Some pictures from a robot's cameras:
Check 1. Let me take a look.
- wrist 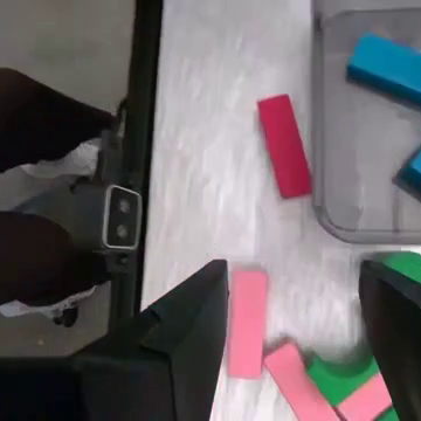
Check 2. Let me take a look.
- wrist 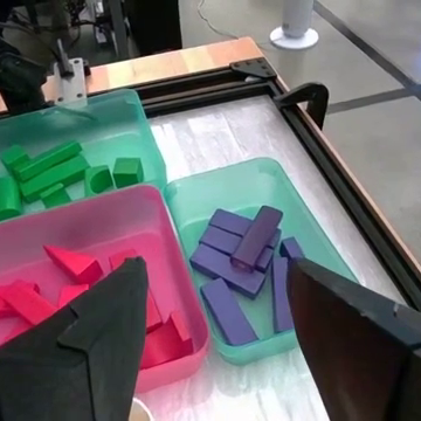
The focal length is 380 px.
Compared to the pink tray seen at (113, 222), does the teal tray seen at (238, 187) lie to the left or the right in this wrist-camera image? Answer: right
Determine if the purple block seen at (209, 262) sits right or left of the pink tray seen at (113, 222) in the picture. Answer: right
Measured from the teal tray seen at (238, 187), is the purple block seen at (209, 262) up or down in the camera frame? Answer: down
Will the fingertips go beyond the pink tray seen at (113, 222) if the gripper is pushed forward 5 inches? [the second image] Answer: no
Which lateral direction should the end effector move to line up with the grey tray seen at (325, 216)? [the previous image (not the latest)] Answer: right
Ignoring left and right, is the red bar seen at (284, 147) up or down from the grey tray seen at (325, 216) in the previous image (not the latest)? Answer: up
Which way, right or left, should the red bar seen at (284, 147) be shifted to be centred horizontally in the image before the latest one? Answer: left
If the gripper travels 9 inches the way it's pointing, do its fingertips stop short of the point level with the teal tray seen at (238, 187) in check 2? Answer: yes
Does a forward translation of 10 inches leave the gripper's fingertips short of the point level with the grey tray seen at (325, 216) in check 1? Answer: no
